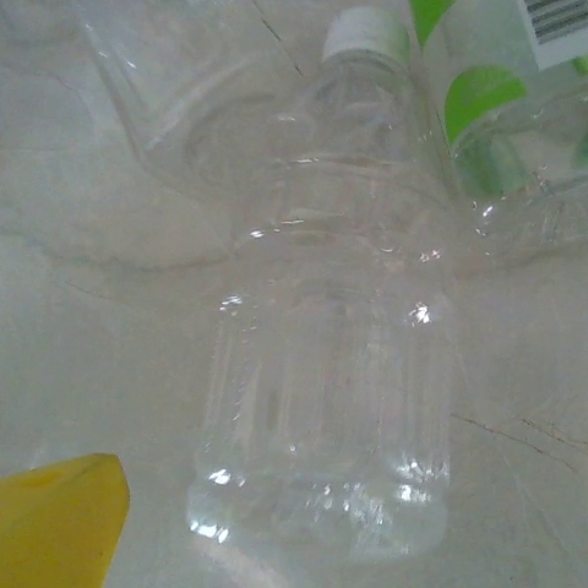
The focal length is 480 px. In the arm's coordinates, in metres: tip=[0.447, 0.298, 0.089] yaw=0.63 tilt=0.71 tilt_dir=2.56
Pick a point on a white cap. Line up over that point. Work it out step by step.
White cap: at (366, 33)
Spot straight below the gripper: (427, 440)
Error right in the picture: about -0.007 m
Error up in the picture: about 0.128 m
Picture right, in the arm's axes = (cos(yaw), sin(yaw)) = (cos(0.63), sin(0.63)) = (0.808, 0.589)
Picture up, in the arm's axes = (-sin(yaw), cos(yaw)) = (-0.589, 0.808)
Move = error right * picture right + error up * picture up = -0.007 * (0.808, 0.589) + 0.128 * (-0.589, 0.808) = (-0.081, 0.099) m
Goal = tip + move = (0.447, 0.298) + (-0.081, 0.099) = (0.366, 0.397) m
Distance to move = sqrt((-0.081)^2 + 0.099^2) = 0.128 m
Lined up to begin with (within 0.02 m)? 0.128 >= 0.02, so no
